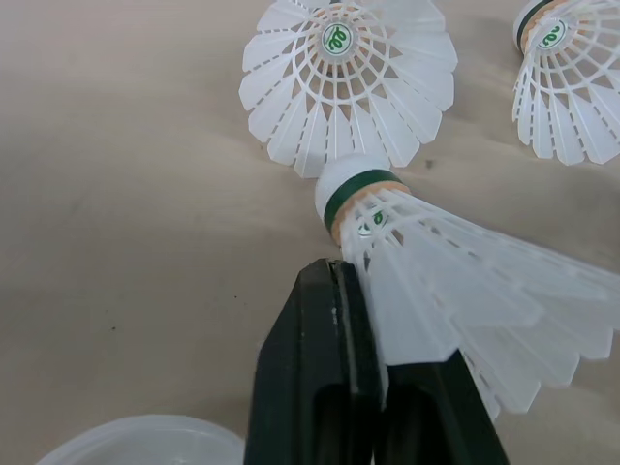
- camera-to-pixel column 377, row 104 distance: 5.3 inches.
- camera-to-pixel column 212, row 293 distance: 3.9 inches.
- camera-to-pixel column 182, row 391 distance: 3.4 inches.
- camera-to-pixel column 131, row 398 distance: 3.4 inches.
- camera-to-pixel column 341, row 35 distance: 5.2 inches.
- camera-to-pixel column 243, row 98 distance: 5.3 inches.
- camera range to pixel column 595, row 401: 3.6 inches.
